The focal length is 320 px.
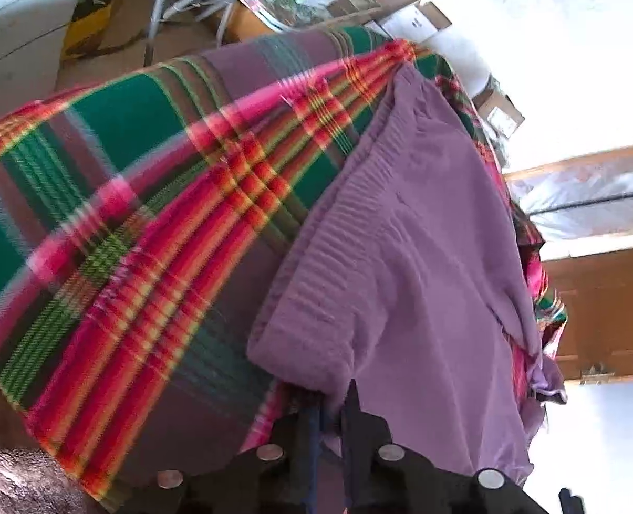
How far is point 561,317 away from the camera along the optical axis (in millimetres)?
575

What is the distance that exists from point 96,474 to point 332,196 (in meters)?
0.154

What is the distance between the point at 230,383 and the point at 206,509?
5.0 cm

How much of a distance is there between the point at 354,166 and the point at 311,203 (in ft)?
0.139

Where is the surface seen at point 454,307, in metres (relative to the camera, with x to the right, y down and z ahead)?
(0.100, 0.035, 0.217)

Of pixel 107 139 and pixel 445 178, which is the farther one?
pixel 445 178

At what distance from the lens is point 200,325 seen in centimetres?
10.1

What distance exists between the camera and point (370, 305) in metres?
0.144

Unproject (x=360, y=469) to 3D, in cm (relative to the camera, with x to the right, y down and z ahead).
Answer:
(1.1, 5.4, 6.9)

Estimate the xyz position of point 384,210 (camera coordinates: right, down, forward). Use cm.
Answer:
(3.7, -2.6, 17.2)

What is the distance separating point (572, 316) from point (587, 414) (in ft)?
1.790

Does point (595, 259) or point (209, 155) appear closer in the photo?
point (209, 155)

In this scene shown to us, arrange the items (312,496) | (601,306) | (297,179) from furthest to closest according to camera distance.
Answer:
1. (601,306)
2. (297,179)
3. (312,496)

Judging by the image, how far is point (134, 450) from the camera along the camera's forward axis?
7.4cm

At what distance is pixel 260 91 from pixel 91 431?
15.3cm

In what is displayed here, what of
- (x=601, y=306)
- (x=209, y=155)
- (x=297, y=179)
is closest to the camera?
(x=209, y=155)

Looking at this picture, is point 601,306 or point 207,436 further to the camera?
point 601,306

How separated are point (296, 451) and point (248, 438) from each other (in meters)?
0.035

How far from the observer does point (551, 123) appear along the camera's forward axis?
1115mm

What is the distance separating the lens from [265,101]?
0.461 feet

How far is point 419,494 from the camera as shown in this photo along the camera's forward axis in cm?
5.4

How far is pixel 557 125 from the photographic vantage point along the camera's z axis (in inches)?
43.43

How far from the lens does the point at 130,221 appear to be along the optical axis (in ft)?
0.298
